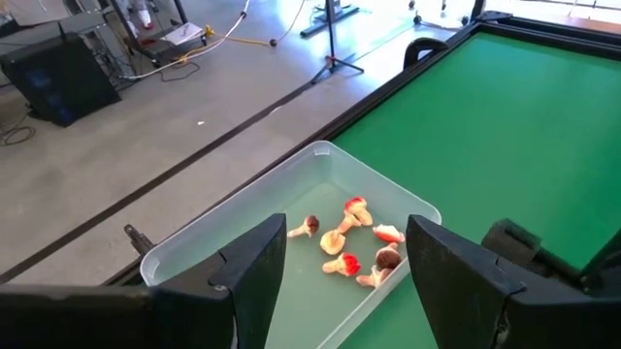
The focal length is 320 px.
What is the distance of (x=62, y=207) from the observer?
65.62 inches

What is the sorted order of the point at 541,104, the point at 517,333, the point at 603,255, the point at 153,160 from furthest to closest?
the point at 153,160 > the point at 541,104 > the point at 603,255 > the point at 517,333

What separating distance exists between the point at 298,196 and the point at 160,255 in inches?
6.99

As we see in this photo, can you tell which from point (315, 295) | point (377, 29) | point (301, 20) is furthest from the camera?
point (301, 20)

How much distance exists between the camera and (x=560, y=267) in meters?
0.22

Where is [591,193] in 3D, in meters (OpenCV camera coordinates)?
(0.345, 0.020, 0.385)

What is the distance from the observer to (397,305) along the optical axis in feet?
1.04

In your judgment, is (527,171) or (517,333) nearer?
(517,333)

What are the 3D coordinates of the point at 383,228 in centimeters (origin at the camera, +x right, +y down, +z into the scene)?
(8.1, 5.9, 36.1)

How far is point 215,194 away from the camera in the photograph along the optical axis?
1.60 meters

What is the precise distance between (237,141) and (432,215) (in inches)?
66.40

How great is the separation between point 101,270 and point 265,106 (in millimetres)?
1303

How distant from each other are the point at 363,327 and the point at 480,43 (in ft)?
2.13

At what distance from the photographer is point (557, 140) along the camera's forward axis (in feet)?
1.49

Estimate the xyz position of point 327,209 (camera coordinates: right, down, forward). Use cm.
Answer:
(1.8, 4.2, 40.1)

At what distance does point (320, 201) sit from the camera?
41.2 centimetres

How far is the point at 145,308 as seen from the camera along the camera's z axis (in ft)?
0.12

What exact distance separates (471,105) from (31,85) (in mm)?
2662

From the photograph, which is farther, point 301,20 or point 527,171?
point 301,20

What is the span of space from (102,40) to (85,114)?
702 millimetres

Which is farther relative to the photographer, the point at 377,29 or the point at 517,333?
the point at 377,29

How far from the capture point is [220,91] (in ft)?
7.54

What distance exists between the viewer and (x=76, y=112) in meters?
2.27
